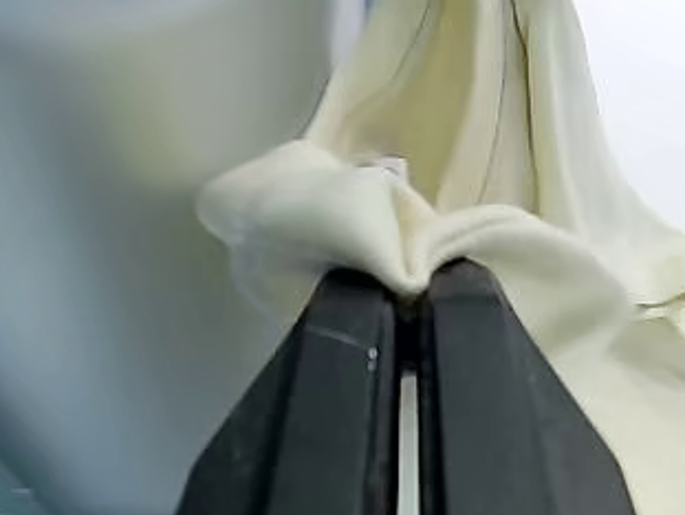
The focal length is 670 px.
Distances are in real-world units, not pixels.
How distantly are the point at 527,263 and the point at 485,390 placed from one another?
0.05 m

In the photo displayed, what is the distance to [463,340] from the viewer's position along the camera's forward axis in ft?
0.24

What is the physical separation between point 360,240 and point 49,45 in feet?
0.17

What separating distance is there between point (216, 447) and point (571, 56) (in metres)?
0.14

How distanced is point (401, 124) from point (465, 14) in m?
0.03

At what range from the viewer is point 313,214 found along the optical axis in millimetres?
92

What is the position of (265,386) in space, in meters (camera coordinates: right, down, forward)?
(-0.008, 0.013, 0.072)

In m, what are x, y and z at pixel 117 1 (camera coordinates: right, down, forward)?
(-0.034, -0.040, 0.105)

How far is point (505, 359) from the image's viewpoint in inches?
2.73

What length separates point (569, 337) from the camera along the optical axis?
0.13 m

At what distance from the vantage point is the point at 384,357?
0.07 m

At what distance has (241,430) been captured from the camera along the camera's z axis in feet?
0.23

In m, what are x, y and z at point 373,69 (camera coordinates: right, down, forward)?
(0.006, -0.039, 0.135)

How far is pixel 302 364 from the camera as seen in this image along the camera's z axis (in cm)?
7.2

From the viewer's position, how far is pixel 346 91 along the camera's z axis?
0.13 metres

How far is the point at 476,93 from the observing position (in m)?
0.14
